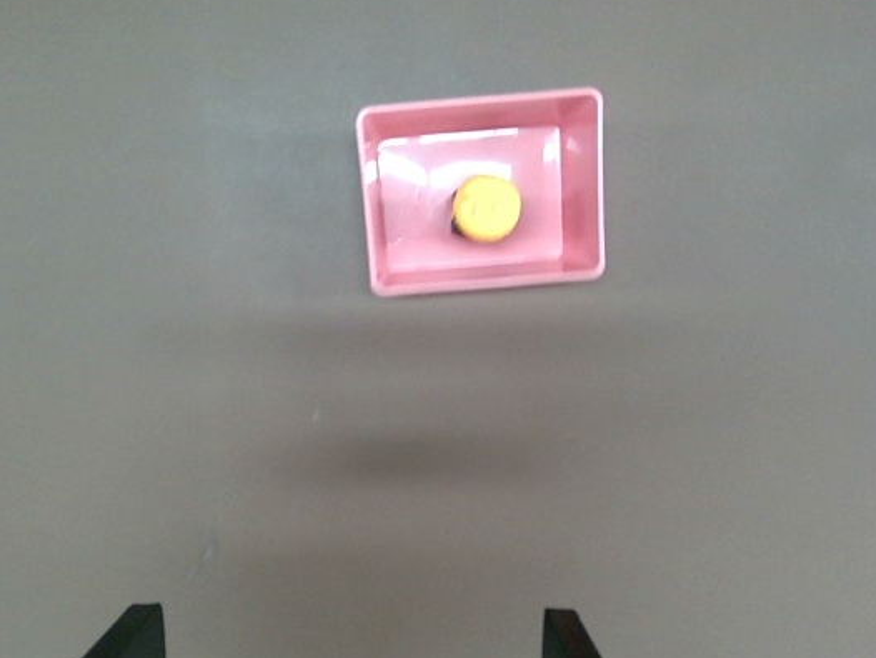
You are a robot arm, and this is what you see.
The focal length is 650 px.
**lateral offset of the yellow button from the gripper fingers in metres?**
0.062 to the right

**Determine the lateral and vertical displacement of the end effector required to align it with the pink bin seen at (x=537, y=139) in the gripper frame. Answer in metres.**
0.107 to the right, then 0.200 up

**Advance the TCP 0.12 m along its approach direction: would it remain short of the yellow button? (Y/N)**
Y.

